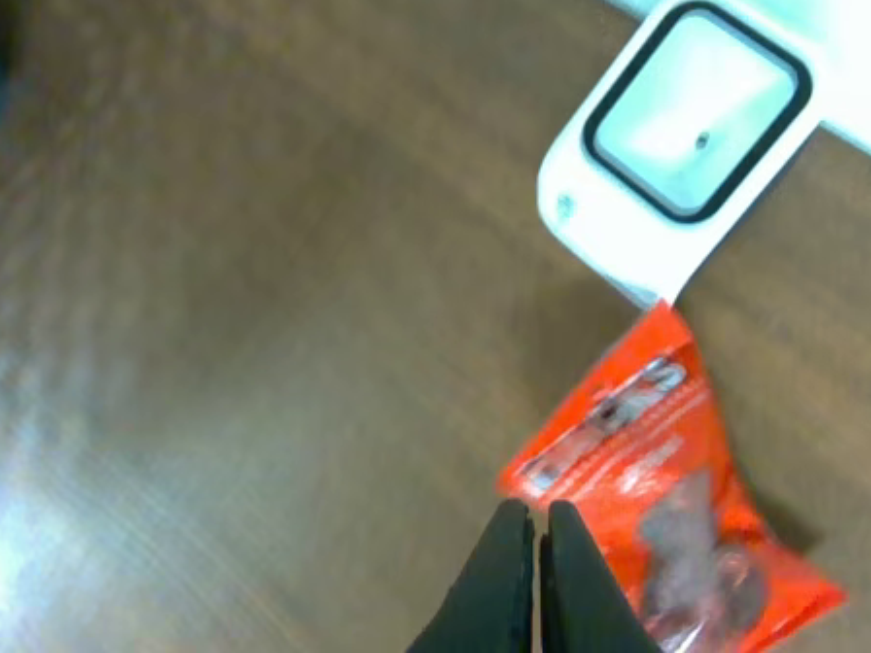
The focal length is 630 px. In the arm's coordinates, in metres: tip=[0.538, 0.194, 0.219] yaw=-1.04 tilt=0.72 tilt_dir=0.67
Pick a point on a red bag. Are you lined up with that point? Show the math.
Red bag: pixel (627, 457)
Spot straight below the gripper: (589, 498)
Error right in the image ≈ 0.019 m
Error up in the image ≈ 0.020 m
Image right, in the arm's axes = (cos(yaw), sin(yaw)) = (cos(-1.04), sin(-1.04)) = (0.506, -0.862)
Image up, in the arm's axes = (-sin(yaw), cos(yaw)) = (0.862, 0.506)
Move = error right × image right + error up × image up = 0.019 × (0.506, -0.862) + 0.020 × (0.862, 0.506) = (0.027, -0.006) m
Target = tip + move = (0.538, 0.194) + (0.027, -0.006) = (0.565, 0.188) m
Distance to move = √(0.027² + (-0.006)²) = 0.028 m
Lined up (within 0.02 m)? 0.028 ≥ 0.02, so no
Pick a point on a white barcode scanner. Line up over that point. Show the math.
White barcode scanner: pixel (696, 117)
Spot straight below the gripper: (589, 498)
Error right in the image ≈ 0.053 m
Error up in the image ≈ 0.164 m
Image right, in the arm's axes = (cos(yaw), sin(yaw)) = (cos(-1.04), sin(-1.04)) = (0.506, -0.862)
Image up, in the arm's axes = (-sin(yaw), cos(yaw)) = (0.862, 0.506)
Move = error right × image right + error up × image up = 0.053 × (0.506, -0.862) + 0.164 × (0.862, 0.506) = (0.168, 0.037) m
Target = tip + move = (0.538, 0.194) + (0.168, 0.037) = (0.706, 0.231) m
Distance to move = √(0.168² + 0.037²) = 0.172 m
Lined up already (within 0.02 m)? 0.172 ≥ 0.02, so no
